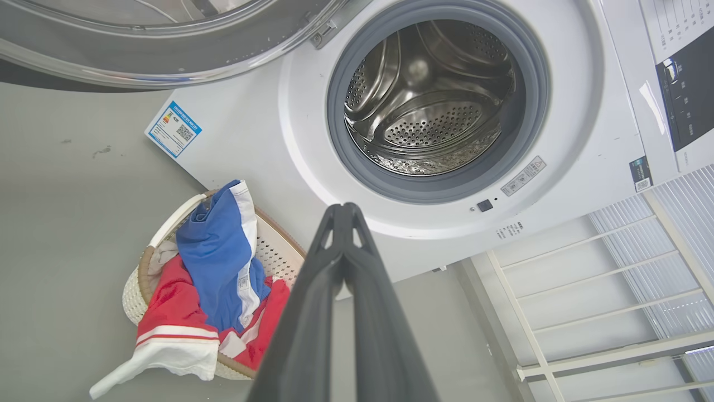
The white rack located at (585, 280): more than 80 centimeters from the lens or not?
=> Yes
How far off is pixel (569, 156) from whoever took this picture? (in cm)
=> Close to 43.5 centimeters.
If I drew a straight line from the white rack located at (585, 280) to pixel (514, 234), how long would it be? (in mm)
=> Straight line: 1594 millimeters.
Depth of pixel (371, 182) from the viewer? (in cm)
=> About 53.7 centimeters from the camera.
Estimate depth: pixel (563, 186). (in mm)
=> It's about 453 millimeters away.
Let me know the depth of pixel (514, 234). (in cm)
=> Somewhere near 52.4 centimeters.
